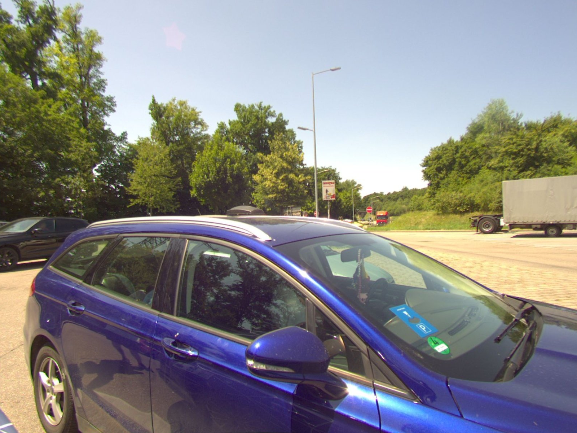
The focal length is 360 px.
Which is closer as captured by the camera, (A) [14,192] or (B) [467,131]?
(A) [14,192]

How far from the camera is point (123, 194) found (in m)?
36.9

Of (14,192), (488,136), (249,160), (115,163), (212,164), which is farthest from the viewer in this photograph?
(249,160)

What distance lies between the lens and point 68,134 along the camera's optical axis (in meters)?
28.6

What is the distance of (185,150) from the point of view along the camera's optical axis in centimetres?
4975

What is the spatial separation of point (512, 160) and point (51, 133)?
44577 millimetres

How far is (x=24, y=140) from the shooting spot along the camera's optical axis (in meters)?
27.8

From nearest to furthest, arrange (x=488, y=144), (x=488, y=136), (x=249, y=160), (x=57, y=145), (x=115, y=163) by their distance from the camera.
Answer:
(x=57, y=145)
(x=115, y=163)
(x=488, y=136)
(x=488, y=144)
(x=249, y=160)

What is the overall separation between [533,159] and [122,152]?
41.8m

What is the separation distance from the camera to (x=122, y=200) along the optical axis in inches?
1486

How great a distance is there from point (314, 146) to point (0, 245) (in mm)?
21105

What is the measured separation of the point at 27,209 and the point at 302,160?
836 inches

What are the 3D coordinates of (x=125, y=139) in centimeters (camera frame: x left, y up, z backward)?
(1933, 889, -4116)

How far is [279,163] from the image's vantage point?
23490 mm

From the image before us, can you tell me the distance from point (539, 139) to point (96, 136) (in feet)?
141

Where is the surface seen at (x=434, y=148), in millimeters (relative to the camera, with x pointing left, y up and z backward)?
(-20232, 9253, -52033)

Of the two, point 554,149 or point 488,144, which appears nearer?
point 554,149

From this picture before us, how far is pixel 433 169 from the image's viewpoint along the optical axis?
1916 inches

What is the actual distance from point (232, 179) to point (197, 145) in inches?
698

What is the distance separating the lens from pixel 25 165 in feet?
85.0

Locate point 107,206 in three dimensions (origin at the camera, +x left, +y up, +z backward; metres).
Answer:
(19.21, 1.03, -36.82)

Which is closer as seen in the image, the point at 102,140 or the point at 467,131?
the point at 102,140

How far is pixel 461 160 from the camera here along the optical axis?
153 feet
